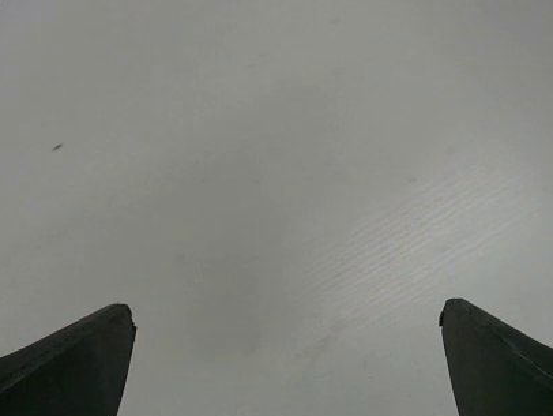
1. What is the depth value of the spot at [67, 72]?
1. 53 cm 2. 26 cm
1
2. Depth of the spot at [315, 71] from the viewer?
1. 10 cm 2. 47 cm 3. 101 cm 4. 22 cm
2
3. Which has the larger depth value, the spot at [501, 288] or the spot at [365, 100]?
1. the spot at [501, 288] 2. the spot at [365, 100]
2
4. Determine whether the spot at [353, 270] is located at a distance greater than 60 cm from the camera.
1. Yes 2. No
2
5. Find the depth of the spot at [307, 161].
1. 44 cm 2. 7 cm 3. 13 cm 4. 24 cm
1
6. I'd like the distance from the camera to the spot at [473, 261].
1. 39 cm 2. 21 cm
1
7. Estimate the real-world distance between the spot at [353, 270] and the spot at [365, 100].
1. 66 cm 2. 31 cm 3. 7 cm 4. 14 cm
4
